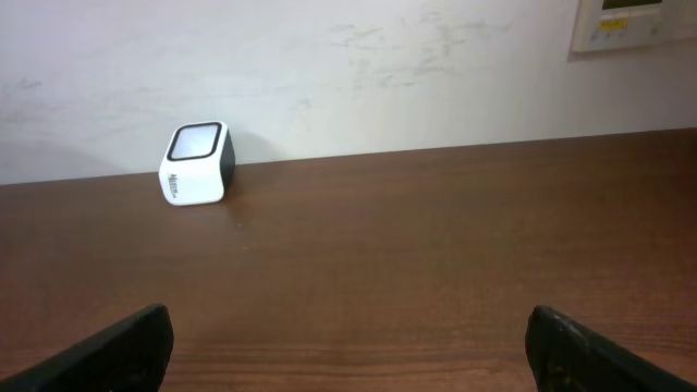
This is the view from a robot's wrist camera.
does pixel column 543, row 207 sit closer to the lens than pixel column 529, row 253 does
no

Order pixel column 585, row 171 and pixel column 382, row 358 by distance to the camera: which is closest? Reply in plain English.
The nearer one is pixel column 382, row 358.

What distance separates pixel column 329, row 331 from pixel column 543, row 207? Reply in plain English.
Close to 31 centimetres.

Pixel column 105, row 264 closer than 95 centimetres to the lens?
yes

